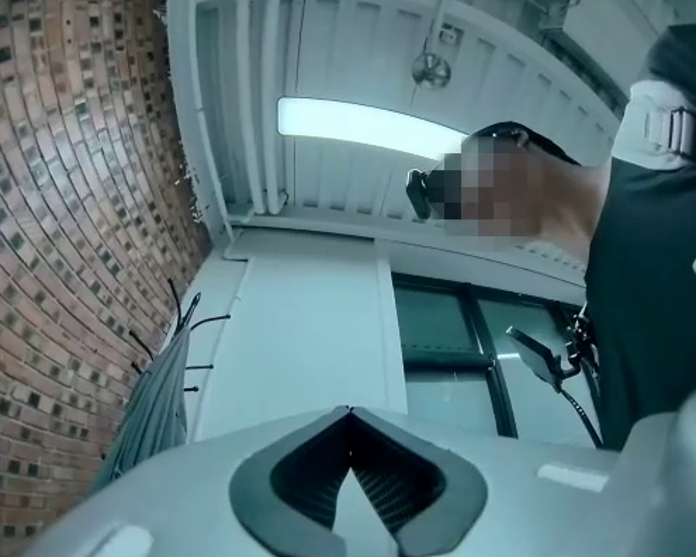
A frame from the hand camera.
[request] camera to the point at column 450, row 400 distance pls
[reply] 1.37 meters.
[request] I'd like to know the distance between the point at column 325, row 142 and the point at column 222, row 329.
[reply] 1.41 meters.
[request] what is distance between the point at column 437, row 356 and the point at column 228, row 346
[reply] 1.47 meters.
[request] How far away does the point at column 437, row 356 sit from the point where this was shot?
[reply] 1.52 meters.
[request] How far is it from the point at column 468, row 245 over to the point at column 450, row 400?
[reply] 1.35 meters.
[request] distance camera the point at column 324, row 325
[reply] 1.20 meters.
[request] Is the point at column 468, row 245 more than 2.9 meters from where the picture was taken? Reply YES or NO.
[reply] NO.
